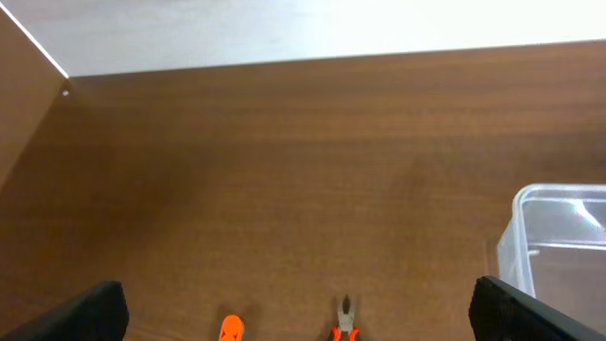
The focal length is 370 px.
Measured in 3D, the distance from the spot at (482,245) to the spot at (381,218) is 104 mm.
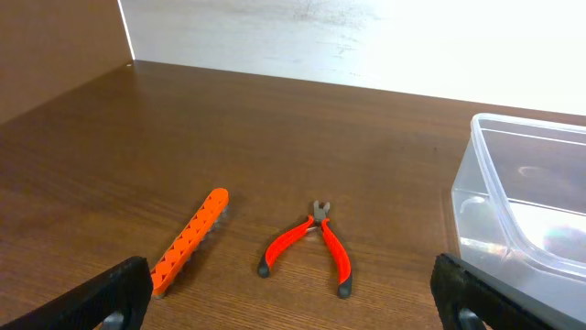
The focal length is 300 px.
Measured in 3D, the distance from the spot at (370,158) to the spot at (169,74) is 470 mm.
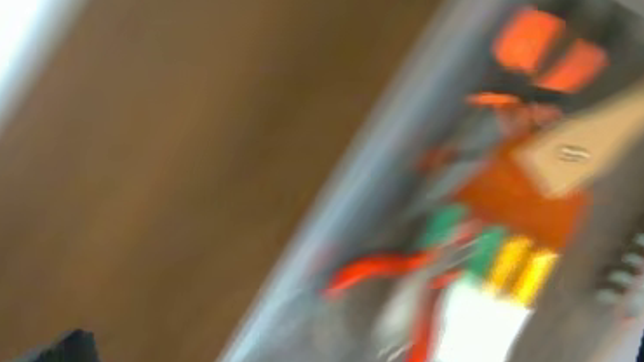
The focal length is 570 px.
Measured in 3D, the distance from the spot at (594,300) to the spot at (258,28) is 291 mm.
